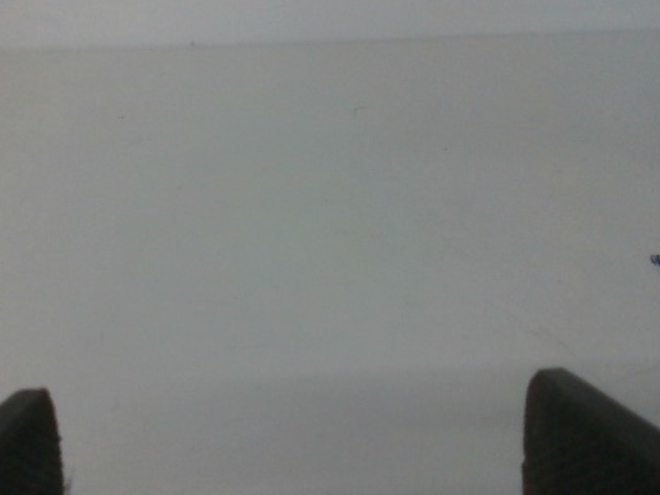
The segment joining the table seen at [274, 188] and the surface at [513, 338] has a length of 16.7 centimeters.
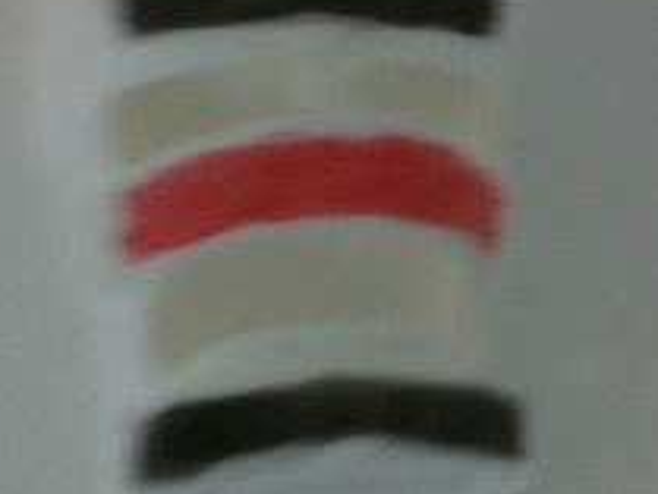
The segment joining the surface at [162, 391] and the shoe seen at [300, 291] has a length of 1.8 centimeters.
